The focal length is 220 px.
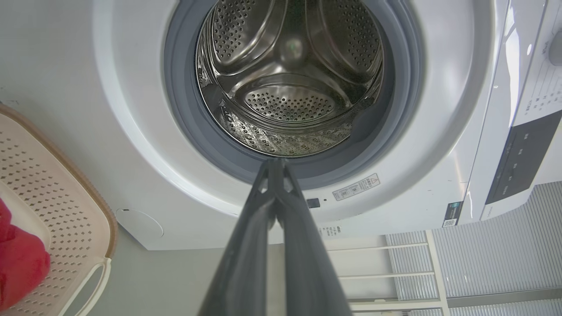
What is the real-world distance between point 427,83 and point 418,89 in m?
0.013

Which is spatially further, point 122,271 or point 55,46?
point 122,271

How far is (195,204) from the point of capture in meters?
0.417

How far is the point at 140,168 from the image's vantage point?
0.377 metres

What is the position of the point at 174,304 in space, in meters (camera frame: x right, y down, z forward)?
(-0.314, 0.458, 0.632)

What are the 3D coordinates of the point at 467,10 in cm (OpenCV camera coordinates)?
(20.2, -15.2, 21.9)

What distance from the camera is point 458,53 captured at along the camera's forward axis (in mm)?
245

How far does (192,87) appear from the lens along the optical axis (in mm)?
355

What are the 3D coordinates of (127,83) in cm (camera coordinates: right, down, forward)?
(-22.0, -10.0, 31.0)

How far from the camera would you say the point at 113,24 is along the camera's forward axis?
0.866 ft

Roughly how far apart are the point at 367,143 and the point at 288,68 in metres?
0.407

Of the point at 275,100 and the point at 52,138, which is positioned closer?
the point at 52,138

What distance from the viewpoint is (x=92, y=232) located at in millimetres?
364

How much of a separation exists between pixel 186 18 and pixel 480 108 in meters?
0.382

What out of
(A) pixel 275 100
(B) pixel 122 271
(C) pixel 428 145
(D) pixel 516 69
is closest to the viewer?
(D) pixel 516 69

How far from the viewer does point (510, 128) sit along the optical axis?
27.8 cm

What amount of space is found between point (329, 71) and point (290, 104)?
159mm

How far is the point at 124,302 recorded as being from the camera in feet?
1.624

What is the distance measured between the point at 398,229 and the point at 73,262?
573 mm

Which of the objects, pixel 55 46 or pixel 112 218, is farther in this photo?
pixel 112 218

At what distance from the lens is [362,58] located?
0.594 meters

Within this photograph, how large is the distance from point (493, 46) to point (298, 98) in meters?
0.513

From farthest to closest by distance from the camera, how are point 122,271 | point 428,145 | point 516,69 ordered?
point 122,271, point 428,145, point 516,69
